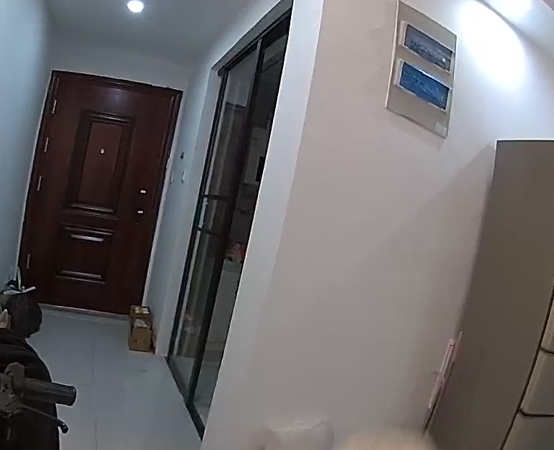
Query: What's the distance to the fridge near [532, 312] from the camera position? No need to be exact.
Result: 1.5 meters.
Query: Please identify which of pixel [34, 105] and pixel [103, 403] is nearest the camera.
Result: Pixel [103, 403].
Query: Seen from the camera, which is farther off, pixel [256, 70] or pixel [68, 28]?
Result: Pixel [68, 28].
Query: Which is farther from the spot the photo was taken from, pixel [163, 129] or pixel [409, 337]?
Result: Pixel [163, 129].
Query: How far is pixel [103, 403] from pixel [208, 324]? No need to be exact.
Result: 0.8 meters.
